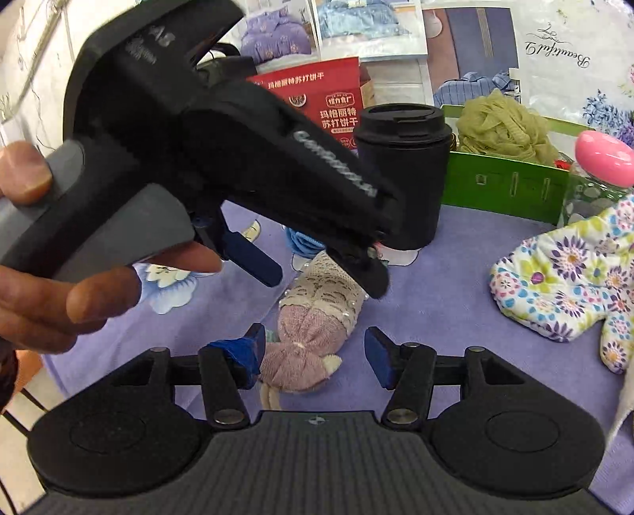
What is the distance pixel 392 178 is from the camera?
0.222m

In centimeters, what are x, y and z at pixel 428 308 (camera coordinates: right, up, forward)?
(8.3, -3.7, 21.1)

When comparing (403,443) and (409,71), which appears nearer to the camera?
(403,443)

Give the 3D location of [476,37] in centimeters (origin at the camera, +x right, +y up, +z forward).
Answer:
(26.8, 37.8, 34.0)

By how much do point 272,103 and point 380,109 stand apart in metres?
0.186

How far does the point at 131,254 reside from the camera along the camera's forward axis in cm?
9.5

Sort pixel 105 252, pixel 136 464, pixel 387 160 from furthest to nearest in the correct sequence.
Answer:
pixel 387 160
pixel 105 252
pixel 136 464

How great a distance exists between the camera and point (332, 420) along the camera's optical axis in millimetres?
54

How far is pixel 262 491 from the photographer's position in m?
0.034

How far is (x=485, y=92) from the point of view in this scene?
411 millimetres

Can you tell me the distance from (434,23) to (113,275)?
569mm

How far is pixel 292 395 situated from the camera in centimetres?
17.0

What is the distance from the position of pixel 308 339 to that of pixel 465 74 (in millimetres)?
524

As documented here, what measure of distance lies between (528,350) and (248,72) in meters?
0.644

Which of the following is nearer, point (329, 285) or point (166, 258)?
point (166, 258)

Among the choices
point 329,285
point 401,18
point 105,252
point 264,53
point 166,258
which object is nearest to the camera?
point 105,252

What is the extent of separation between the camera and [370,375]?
17.3cm

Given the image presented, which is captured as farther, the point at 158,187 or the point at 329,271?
the point at 329,271

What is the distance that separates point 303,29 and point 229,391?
24.88 inches

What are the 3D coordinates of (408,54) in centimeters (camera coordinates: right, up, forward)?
(15.9, 36.2, 41.0)

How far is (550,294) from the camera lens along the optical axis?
167 mm

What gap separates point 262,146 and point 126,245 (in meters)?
0.062

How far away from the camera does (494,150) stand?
0.873 ft
